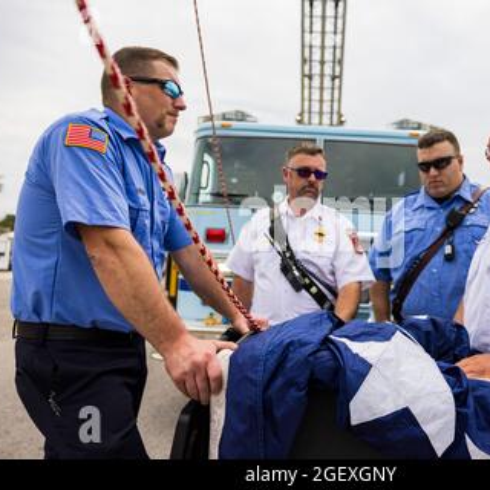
[INFO] true length of the white star on flag at (x=403, y=388) (metres): 0.3
[INFO] 3D dist the white star on flag at (x=403, y=388) to the eyeglasses at (x=163, y=83) (metres): 1.1
[INFO] nearer item, the blue and white flag at (x=380, y=392) vs the eyeglasses at (x=163, y=83): blue and white flag
